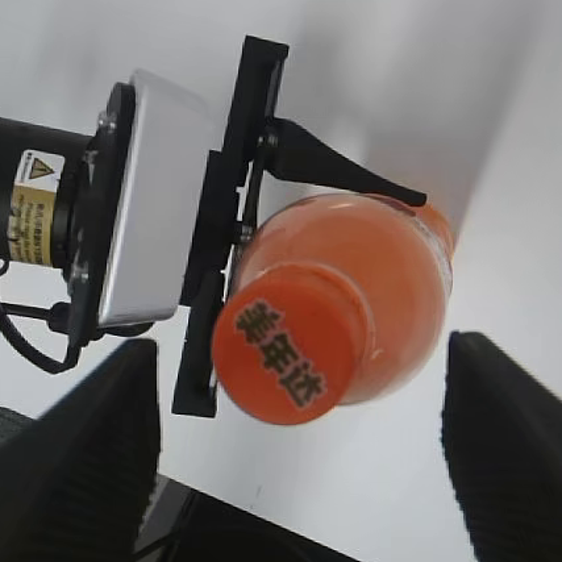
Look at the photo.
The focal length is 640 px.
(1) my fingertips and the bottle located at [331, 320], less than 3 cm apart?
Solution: yes
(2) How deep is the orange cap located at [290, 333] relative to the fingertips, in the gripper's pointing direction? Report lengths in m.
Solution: Roughly 0.006 m.
